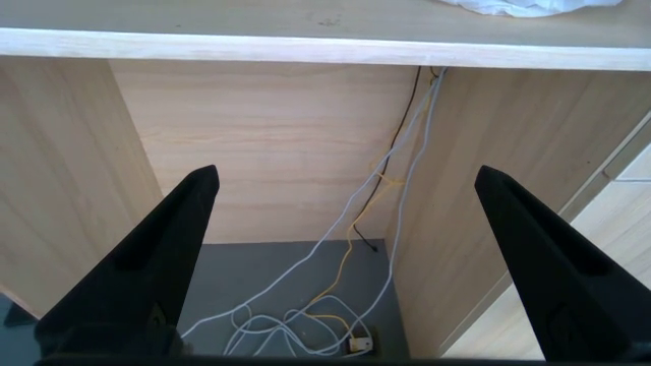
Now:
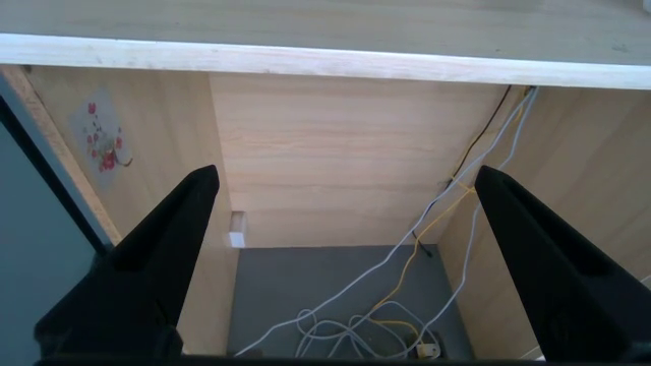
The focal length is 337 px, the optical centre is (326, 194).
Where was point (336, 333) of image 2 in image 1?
[269, 328]
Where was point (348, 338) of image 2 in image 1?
[281, 332]
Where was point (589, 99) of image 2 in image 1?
[475, 86]
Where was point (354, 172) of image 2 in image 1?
[280, 165]
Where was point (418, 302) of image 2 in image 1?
[357, 296]
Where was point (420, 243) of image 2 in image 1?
[363, 238]
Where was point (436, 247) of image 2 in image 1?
[383, 242]
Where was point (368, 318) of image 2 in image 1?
[303, 313]
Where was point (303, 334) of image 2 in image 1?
[236, 329]
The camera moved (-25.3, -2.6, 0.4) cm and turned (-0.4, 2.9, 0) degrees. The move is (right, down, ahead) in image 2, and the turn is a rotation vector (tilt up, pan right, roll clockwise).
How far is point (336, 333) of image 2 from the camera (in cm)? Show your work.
Same point in image 1: (269, 328)
Lens distortion: small
Corrected for the turn = (269, 328) rotated by (0.4, -2.9, 0) degrees = (251, 327)
Parallax in x = 251 − 336 = -85 px
Pixels from centre = 251 − 326 = -75 px
Depth = (focal length × move right − pixels from centre × move ahead) / parallax = (337 × (-25.3) − (-75) × 0.4) / (-85) = (-8526.1 − (-30)) / (-85) = -8496.1 / (-85) = 100.0 cm
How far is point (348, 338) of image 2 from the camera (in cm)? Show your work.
Same point in image 1: (281, 332)
Lens distortion: small
Corrected for the turn = (281, 332) rotated by (0.4, -2.9, 0) degrees = (264, 330)
Parallax in x = 264 − 348 = -84 px
Pixels from centre = 264 − 326 = -62 px
Depth = (focal length × move right − pixels from centre × move ahead) / parallax = (337 × (-25.3) − (-62) × 0.4) / (-84) = (-8526.1 − (-24.8)) / (-84) = -8501.3 / (-84) = 101.2 cm
